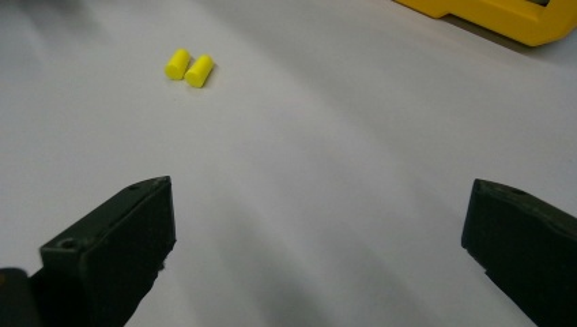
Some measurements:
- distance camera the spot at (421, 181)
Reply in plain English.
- Close to 14.6 cm.
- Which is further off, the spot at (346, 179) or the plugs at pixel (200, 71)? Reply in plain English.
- Probably the plugs at pixel (200, 71).
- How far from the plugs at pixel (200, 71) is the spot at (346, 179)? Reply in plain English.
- They're about 12.1 cm apart.
